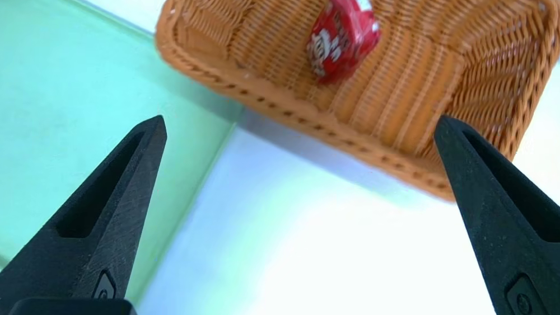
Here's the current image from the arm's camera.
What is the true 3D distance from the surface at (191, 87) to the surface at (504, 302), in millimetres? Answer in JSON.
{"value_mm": 334}
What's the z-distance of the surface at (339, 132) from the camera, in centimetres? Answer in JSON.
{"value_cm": 27.7}
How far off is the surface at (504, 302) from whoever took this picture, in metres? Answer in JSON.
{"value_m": 0.084}
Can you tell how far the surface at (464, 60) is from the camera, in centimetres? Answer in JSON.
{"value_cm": 36.5}
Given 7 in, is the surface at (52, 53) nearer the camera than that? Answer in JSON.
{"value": false}
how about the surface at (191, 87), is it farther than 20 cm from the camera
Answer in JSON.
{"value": true}
